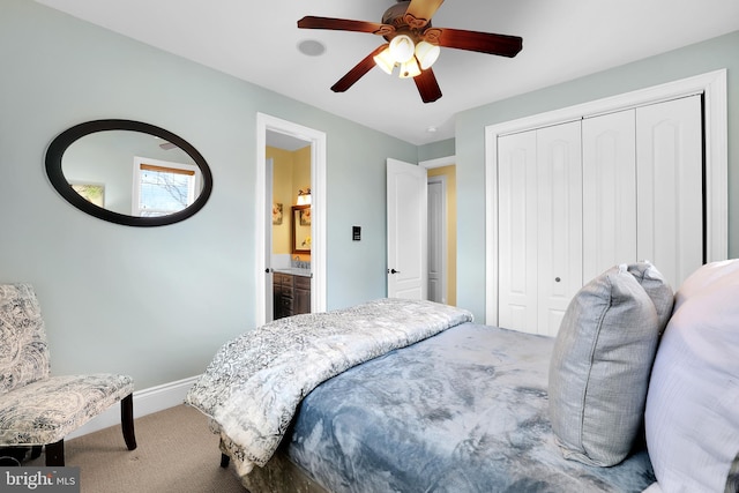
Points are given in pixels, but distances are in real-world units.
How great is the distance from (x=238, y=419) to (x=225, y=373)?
240 mm

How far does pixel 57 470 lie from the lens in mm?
1373

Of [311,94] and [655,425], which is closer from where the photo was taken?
[655,425]

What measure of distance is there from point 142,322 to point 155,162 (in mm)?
1130

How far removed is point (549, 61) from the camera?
2.54 metres

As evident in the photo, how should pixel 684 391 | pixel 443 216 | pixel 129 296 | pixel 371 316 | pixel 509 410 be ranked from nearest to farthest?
pixel 684 391, pixel 509 410, pixel 371 316, pixel 129 296, pixel 443 216

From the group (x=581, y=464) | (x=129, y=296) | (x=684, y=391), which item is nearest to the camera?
(x=684, y=391)

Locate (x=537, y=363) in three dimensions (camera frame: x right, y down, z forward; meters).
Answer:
(0.71, 0.50, 1.40)

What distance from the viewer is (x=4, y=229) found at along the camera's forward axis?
1.81 meters

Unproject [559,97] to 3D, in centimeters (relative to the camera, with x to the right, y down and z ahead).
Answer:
(167, -131, 290)

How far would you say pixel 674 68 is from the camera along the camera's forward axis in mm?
2404

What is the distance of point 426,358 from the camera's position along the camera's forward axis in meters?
1.46

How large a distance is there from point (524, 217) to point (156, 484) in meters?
3.24

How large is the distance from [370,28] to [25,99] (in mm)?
1992

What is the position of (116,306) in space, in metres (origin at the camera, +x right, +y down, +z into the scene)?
(-1.67, 0.40, 2.18)

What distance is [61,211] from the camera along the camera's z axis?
1986mm

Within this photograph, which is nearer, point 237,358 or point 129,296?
point 237,358

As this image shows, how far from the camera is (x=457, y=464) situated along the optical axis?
82 centimetres

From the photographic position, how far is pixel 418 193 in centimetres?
443

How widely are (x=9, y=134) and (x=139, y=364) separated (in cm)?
156

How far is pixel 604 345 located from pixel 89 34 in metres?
3.11

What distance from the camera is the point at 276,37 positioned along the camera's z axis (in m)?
2.25

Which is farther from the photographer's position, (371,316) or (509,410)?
(371,316)
